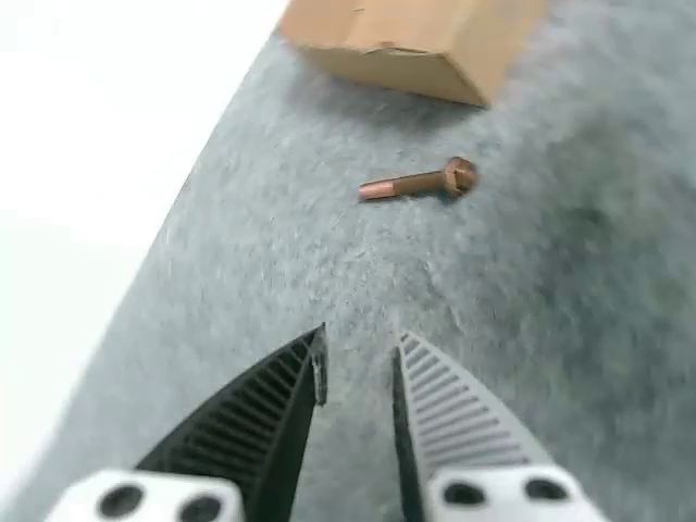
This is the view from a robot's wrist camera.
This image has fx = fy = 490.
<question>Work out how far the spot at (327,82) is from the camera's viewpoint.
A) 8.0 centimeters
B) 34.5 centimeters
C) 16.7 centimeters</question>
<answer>B) 34.5 centimeters</answer>
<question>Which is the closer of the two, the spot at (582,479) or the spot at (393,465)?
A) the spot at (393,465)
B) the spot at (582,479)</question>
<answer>B) the spot at (582,479)</answer>
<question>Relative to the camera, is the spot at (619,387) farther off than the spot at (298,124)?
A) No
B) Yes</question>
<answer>A) No</answer>
